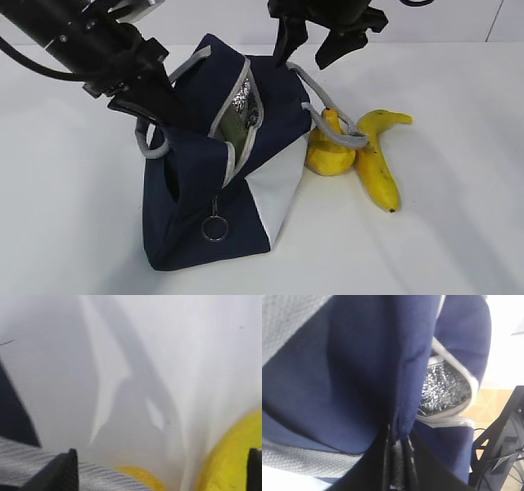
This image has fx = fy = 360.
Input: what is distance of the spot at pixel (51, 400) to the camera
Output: The distance from the camera to the spot at pixel (51, 400) is 12.7 inches.
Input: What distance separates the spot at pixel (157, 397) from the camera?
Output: Measured from the camera, the spot at pixel (157, 397) is 11.4 inches away.
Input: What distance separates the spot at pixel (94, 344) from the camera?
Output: The spot at pixel (94, 344) has a depth from the camera of 12.2 inches.
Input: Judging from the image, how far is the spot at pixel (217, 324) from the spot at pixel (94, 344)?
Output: As the crow flies, the spot at pixel (217, 324) to the spot at pixel (94, 344) is 4.1 inches.
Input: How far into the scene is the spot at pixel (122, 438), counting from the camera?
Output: The photo places the spot at pixel (122, 438) at a depth of 11.9 inches.
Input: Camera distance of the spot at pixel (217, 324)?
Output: As far as I can tell, the spot at pixel (217, 324) is 10.7 inches from the camera.
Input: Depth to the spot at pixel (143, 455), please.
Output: In camera coordinates, the spot at pixel (143, 455) has a depth of 11.6 inches.
